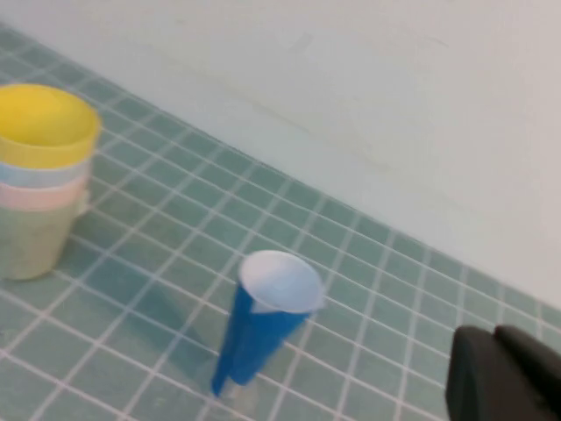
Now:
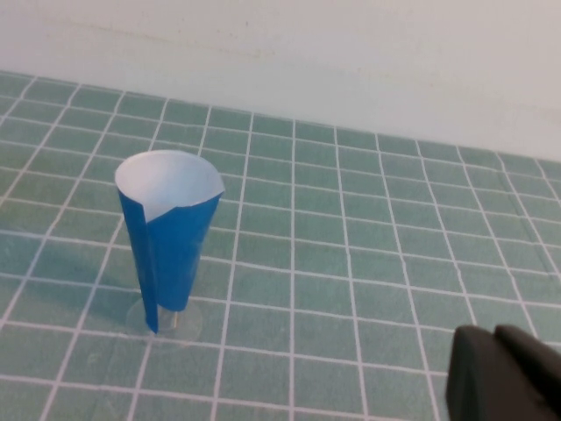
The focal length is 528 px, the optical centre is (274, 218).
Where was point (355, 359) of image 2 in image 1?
out of view
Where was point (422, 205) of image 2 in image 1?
hidden
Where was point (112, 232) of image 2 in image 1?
[207, 289]
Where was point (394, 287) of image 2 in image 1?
out of view
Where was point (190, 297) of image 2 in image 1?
[254, 374]
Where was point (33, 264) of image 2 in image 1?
[137, 297]
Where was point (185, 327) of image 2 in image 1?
[242, 401]
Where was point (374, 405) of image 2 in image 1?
out of view
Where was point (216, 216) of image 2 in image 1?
hidden
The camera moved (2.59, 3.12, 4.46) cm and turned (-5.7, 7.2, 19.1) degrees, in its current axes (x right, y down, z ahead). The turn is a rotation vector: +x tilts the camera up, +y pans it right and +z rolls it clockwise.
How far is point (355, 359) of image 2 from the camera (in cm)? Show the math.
In image 1: out of view, so can't triangulate
Depth by eye: about 35.6 cm
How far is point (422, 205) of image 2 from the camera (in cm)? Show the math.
In image 1: hidden, so can't triangulate
Depth by eye: about 50.0 cm
